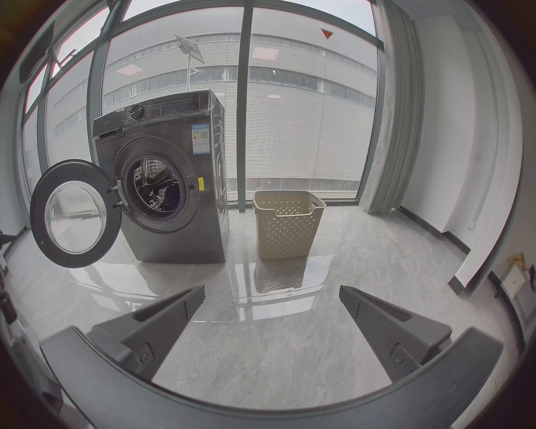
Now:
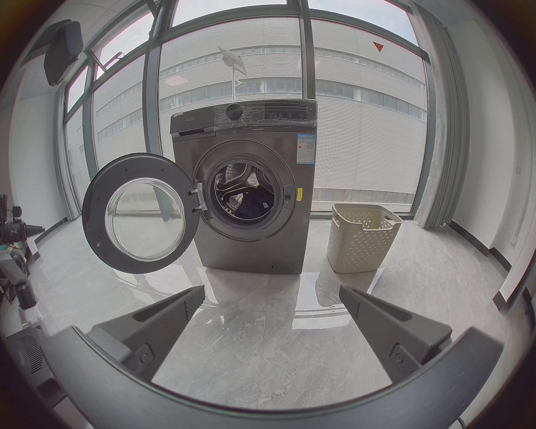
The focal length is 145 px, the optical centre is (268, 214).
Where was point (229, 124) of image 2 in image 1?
[134, 123]
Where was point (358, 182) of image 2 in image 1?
[297, 170]
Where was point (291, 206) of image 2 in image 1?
[197, 195]
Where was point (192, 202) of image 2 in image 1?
[112, 199]
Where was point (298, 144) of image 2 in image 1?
[192, 135]
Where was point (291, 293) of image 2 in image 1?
[212, 282]
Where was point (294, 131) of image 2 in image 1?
[188, 123]
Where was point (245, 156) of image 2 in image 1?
[150, 152]
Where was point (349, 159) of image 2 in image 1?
[285, 147]
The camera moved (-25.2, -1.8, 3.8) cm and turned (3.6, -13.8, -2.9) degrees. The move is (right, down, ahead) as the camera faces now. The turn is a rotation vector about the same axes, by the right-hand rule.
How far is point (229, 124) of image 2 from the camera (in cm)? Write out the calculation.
Match in image 1: (134, 123)
Lens distortion: too large to triangulate
Depth: about 46.5 cm
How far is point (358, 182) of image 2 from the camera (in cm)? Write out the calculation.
Match in image 1: (297, 170)
Lens distortion: too large to triangulate
Depth: about 127.1 cm
